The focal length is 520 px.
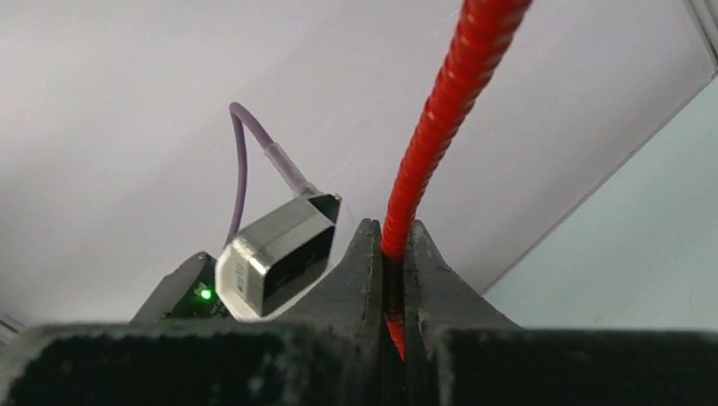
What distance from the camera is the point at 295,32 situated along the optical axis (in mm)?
650

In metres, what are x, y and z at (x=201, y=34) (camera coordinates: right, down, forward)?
(-0.187, -0.203, 0.628)

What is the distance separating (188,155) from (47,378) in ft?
2.203

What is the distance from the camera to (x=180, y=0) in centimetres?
61.0

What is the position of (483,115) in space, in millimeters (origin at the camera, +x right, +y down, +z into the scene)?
(182, -128, 746)

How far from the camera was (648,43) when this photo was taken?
764 millimetres

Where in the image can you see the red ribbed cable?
(450, 84)

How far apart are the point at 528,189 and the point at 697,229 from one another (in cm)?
25.9

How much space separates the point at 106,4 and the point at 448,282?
0.630 m

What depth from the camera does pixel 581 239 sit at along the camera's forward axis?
71.0 cm

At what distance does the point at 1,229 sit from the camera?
657mm

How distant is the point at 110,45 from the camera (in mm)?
611

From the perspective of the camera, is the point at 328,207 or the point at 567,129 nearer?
the point at 328,207

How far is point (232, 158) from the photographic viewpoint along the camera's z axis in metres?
0.687

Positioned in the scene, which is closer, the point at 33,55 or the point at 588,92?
the point at 33,55

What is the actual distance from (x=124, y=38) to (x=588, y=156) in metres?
0.680

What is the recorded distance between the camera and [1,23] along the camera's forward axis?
0.582 meters

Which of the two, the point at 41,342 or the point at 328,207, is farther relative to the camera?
the point at 328,207
